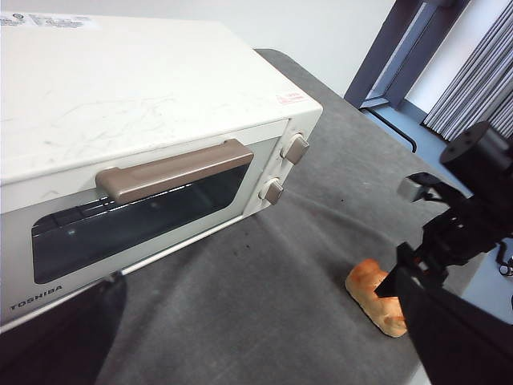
Which is closest to the gripper fingers — the handle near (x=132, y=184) or the golden-brown bread?
A: the golden-brown bread B: the handle
B
